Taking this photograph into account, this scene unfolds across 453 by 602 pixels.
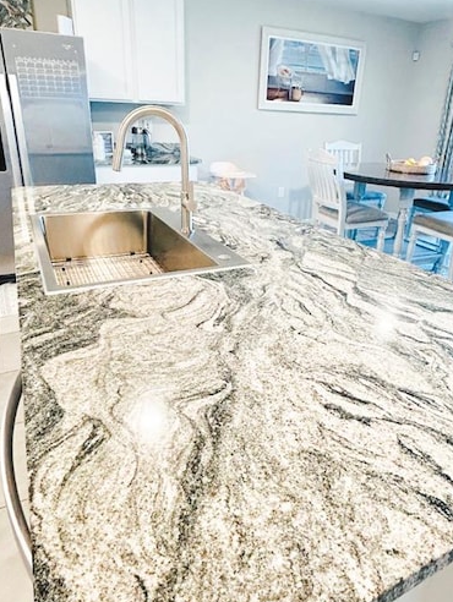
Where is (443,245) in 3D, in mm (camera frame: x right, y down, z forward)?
(2178, -570, 4108)

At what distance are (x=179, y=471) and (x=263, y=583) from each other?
16cm

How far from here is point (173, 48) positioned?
3383mm

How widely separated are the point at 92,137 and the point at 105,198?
1613 mm

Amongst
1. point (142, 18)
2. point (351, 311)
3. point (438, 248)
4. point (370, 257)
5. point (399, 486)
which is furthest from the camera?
point (438, 248)

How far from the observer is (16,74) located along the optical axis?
2745 mm

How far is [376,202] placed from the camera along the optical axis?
400 cm

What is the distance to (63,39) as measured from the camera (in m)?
2.76

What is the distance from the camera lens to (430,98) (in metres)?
4.76

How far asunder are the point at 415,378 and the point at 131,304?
593 millimetres

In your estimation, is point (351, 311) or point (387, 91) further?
point (387, 91)

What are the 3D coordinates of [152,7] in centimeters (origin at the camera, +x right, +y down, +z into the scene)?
(-57, -229, 322)

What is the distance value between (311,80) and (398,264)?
3.91 metres

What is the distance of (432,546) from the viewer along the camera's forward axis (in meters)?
0.45

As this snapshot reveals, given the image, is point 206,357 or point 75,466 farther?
point 206,357

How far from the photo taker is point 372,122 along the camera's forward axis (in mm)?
4984

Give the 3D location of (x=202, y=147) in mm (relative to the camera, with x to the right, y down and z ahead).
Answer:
(-224, -1543, 4175)

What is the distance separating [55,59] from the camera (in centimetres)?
279

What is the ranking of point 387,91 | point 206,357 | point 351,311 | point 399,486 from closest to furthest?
point 399,486 < point 206,357 < point 351,311 < point 387,91

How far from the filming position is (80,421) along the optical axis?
0.61 m

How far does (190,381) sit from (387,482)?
320 millimetres

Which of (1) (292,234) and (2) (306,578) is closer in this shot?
(2) (306,578)

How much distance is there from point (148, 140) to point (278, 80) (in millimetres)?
1557
